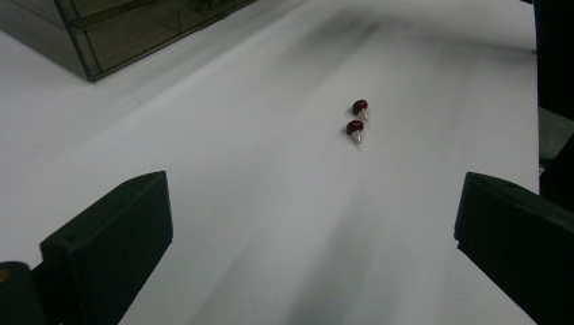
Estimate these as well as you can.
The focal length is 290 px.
The camera is separated from the drawer box @ 129,26 by 19.1 cm.
Looking through the camera, the spot at pixel 431,75 is about 26.6 cm away.
Seen from the camera, the studs @ 356,126 lies at a depth of 19.1 cm.
Of the spot at pixel 134,34 and the spot at pixel 274,15, the one with the larger depth is the spot at pixel 274,15.
Going straight from the drawer box @ 129,26 to the studs @ 356,126 covers 16.3 cm.
The range from the camera to the spot at pixel 512,291 is 6.9 cm.
